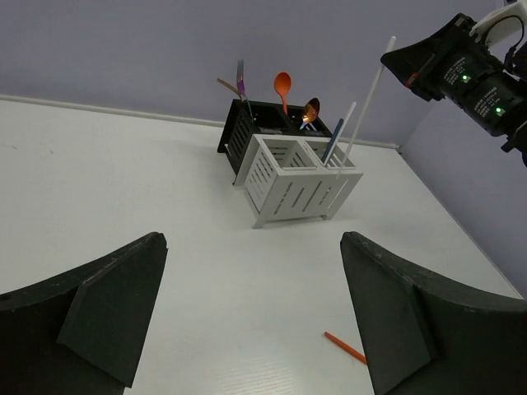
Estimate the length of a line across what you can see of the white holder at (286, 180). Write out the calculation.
Actual size ~ 22.8 cm
Edge pixels: (235, 180), (354, 186)
Size in the image = sqrt((354 - 235)**2 + (186 - 180)**2) = 119 px
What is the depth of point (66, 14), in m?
0.55
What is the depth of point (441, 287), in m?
0.08
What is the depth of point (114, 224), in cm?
48.6
